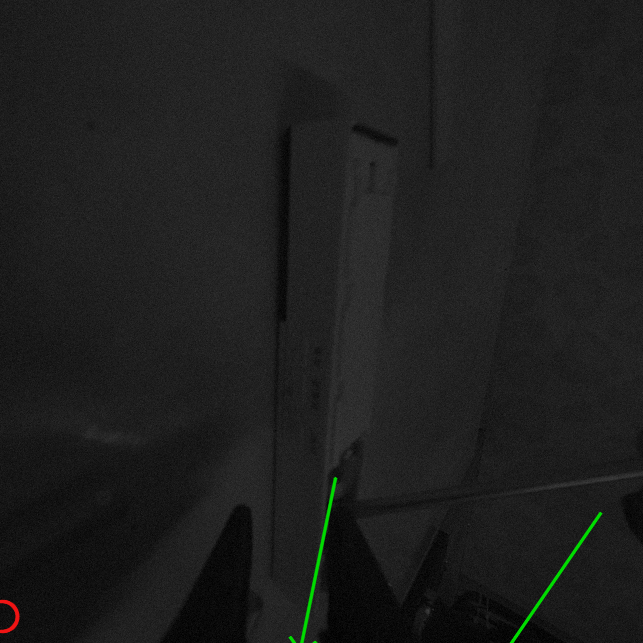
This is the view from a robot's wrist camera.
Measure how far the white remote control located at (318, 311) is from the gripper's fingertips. Estimated at 5.5 cm.
